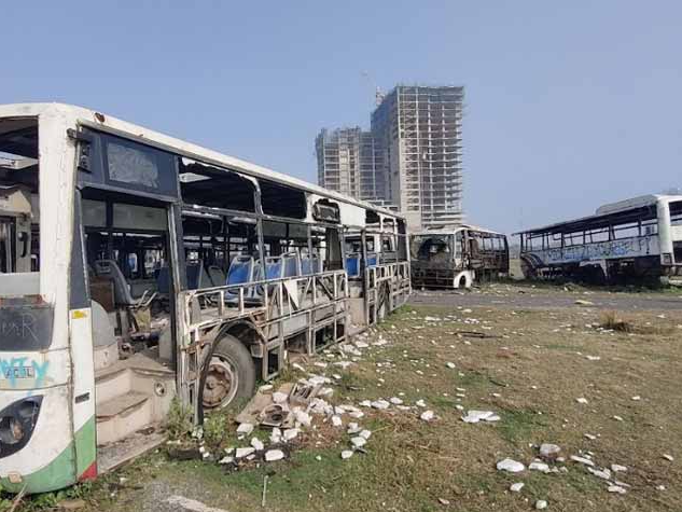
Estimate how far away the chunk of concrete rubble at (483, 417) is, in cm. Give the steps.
Opposite edges: (461, 418), (500, 418)
True size ≈ 37.4 cm
Apparent size = 500 - 461 = 39 px
Focal length ≈ 420 px
Depth = focal length × true size / apparent size = 420 × 37.4 / 39 = 402.8 cm
